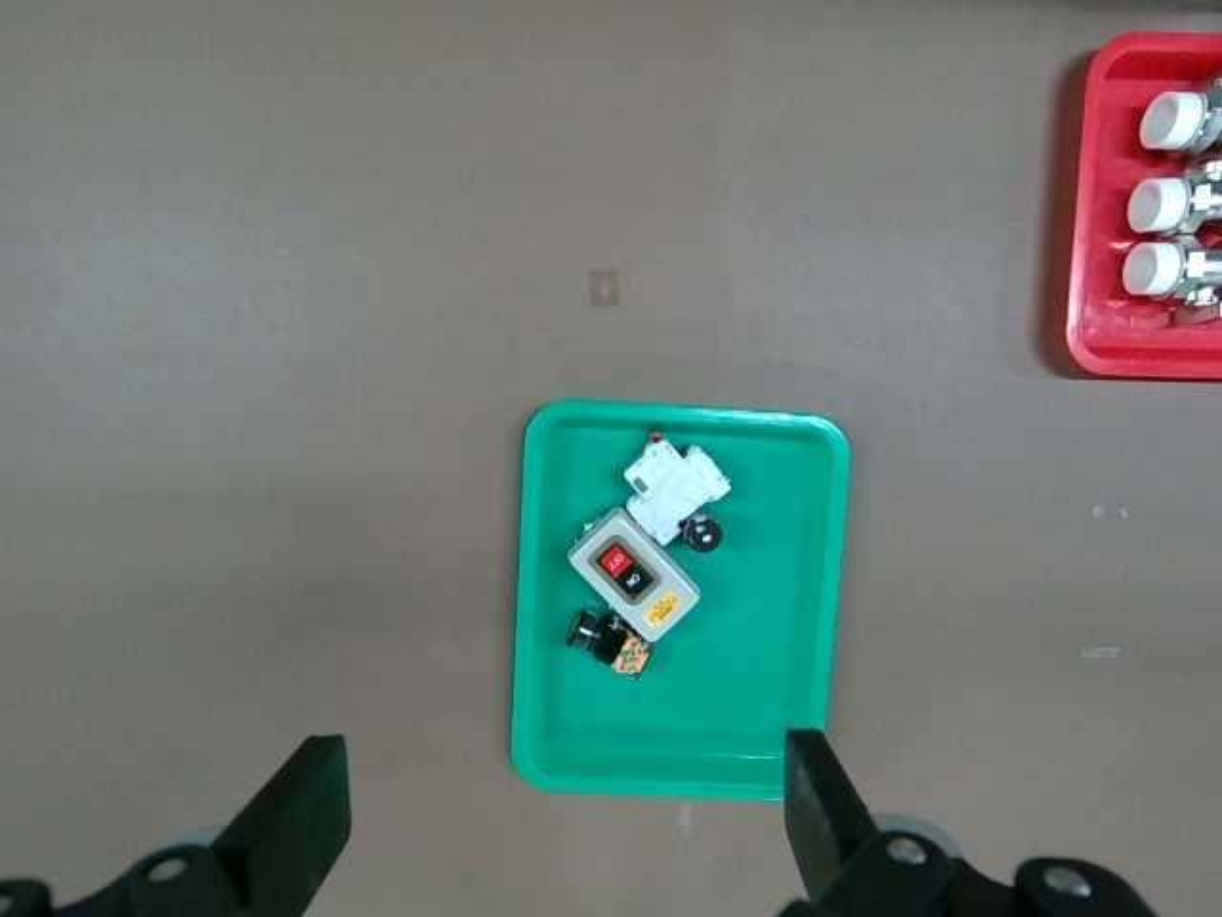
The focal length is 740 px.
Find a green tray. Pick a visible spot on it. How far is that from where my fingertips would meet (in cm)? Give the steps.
Where the fingertips would meet: at (570, 746), depth ≈ 16.4 cm
Green tray: at (545, 574), depth ≈ 61.4 cm
Forward = object depth - fingertip depth = 61.4 - 16.4 = 45.0 cm
Right of the fingertips ≈ -4.9 cm
Down from the fingertips ≈ 2.7 cm
Distance = √(forward² + right² + down²) = √(45.0² + (-4.9)² + 2.7²) = 45.3 cm
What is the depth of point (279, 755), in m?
0.649
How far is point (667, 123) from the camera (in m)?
0.592
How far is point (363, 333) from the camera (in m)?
0.608
